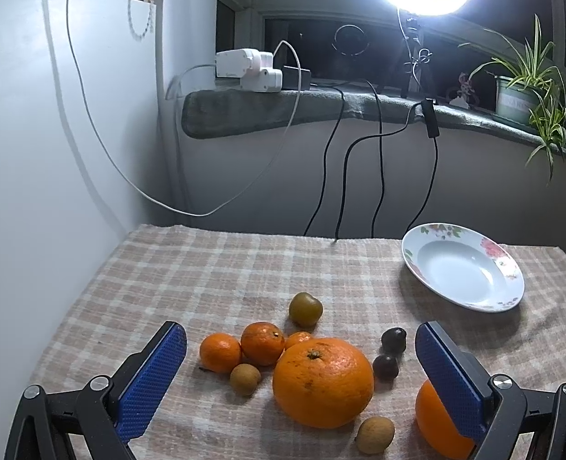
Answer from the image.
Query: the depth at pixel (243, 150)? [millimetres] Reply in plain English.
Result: From the viewpoint of this photo, pixel (243, 150) is 492 mm away.
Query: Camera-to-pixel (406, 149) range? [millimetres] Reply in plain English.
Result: The distance from the camera to pixel (406, 149) is 456 mm.
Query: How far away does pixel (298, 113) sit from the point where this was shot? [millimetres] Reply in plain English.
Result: Pixel (298, 113) appears at a camera distance of 444 mm.
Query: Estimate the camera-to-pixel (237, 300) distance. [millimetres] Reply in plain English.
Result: The range from the camera to pixel (237, 300) is 295 mm.
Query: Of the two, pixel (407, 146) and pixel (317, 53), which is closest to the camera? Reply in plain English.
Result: Comparing pixel (407, 146) with pixel (317, 53), the nearer to the camera is pixel (407, 146).
